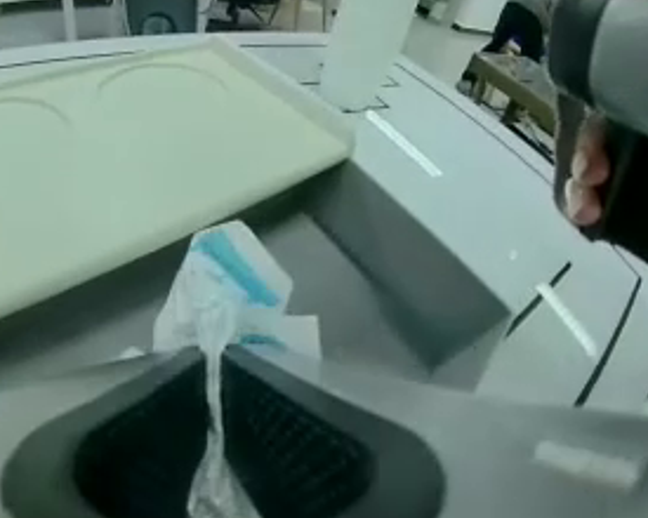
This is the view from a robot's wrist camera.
Euclidean distance the spot at pixel (12, 297) to the open box at (437, 264) (centimeters): 19.6
the spot at pixel (151, 208) depth (centimeters): 12.5
Distance (the spot at pixel (36, 114), the spot at pixel (401, 271)) (centimeters): 22.2
farther object (the open box at (437, 264) | the spot at pixel (36, 114)): open box at (437, 264)
spatial distance the spot at pixel (451, 8) to the spot at pixel (455, 20) (centimeters): 16.6
distance camera to the spot at pixel (455, 20) (centimeters): 389.3
